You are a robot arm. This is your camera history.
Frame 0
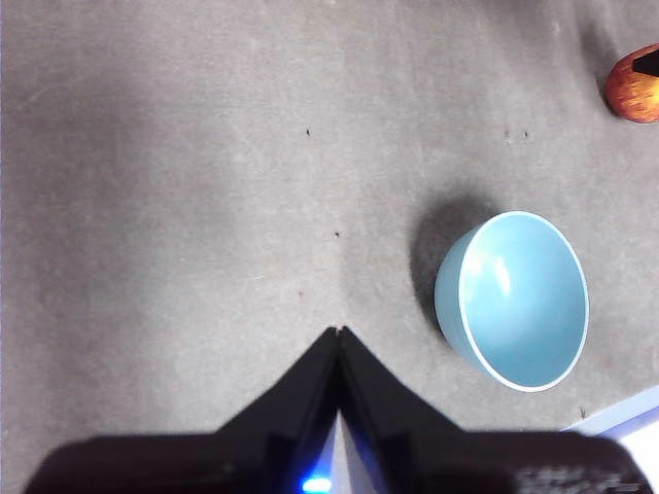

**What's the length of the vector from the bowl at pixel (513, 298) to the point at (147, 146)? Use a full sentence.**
Measured in 3D, the distance from the bowl at pixel (513, 298) to the point at (147, 146) is 291 mm.

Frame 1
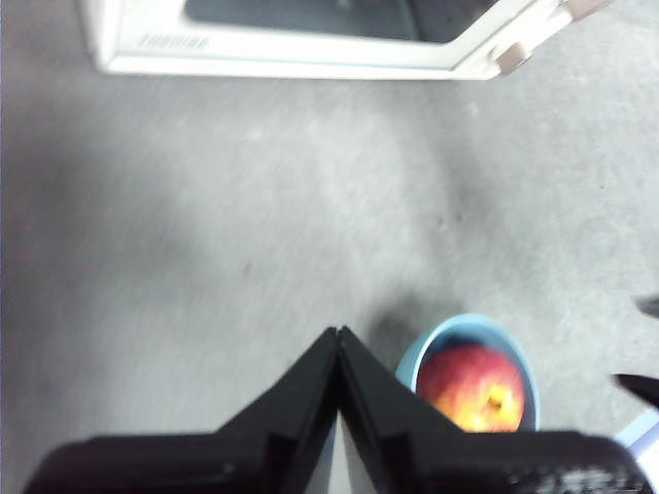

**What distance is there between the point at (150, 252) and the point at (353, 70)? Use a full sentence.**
Going straight from the point at (150, 252) to the point at (353, 70) covers 219 mm.

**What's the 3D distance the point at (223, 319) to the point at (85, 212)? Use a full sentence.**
Measured in 3D, the distance from the point at (223, 319) to the point at (85, 212) is 110 mm.

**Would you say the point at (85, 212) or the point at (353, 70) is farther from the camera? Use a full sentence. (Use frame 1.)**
From the camera's viewpoint, the farther of the point at (85, 212) and the point at (353, 70) is the point at (353, 70).

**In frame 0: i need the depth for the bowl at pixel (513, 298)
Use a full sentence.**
The bowl at pixel (513, 298) sits 377 mm from the camera.

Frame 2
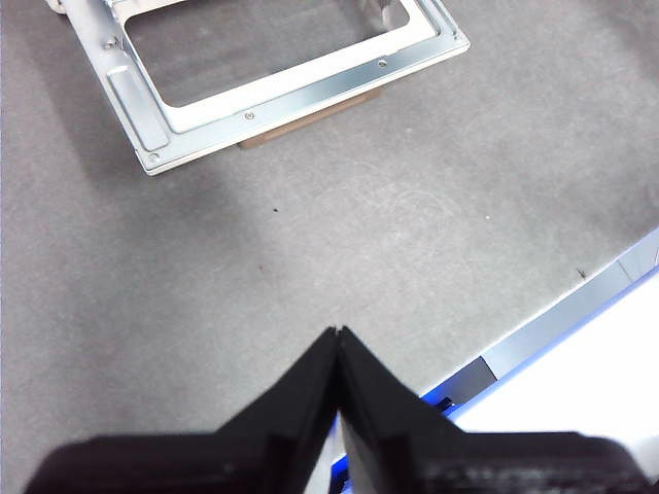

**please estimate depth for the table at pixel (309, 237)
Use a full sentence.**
The estimated depth of the table at pixel (309, 237) from the camera is 380 mm.

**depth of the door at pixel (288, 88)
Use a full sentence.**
The door at pixel (288, 88) is at a depth of 375 mm.

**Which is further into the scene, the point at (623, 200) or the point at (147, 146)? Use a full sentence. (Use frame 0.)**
Out of the point at (623, 200) and the point at (147, 146), the one further from the camera is the point at (623, 200).

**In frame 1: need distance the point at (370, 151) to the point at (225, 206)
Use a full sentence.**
Measured in 3D, the distance from the point at (370, 151) to the point at (225, 206) is 146 mm.

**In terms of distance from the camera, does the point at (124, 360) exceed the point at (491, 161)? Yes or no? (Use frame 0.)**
No.

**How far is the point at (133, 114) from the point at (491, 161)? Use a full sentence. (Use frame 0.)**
The vector from the point at (133, 114) to the point at (491, 161) has a length of 280 mm.

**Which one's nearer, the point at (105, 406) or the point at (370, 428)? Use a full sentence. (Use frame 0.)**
Between the point at (370, 428) and the point at (105, 406), the nearer to the camera turns out to be the point at (370, 428).

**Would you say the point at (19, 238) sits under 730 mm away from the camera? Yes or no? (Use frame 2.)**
Yes.

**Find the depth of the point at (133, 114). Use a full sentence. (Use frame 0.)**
The point at (133, 114) has a depth from the camera of 274 mm.

